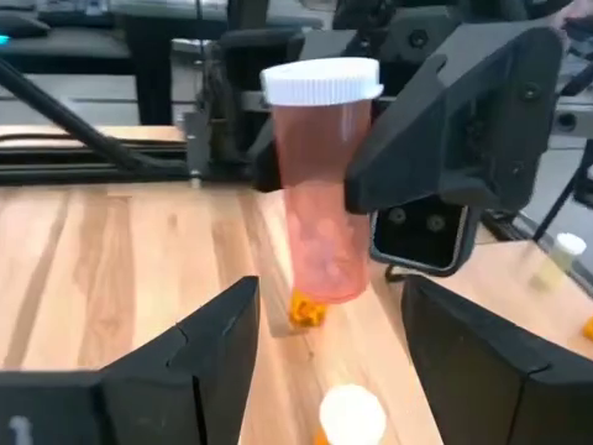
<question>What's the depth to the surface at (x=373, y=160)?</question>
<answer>Roughly 3.6 inches</answer>
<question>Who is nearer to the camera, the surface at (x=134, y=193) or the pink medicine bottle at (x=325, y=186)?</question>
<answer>The pink medicine bottle at (x=325, y=186)</answer>
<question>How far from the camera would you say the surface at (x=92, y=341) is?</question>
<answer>Roughly 14.6 inches</answer>
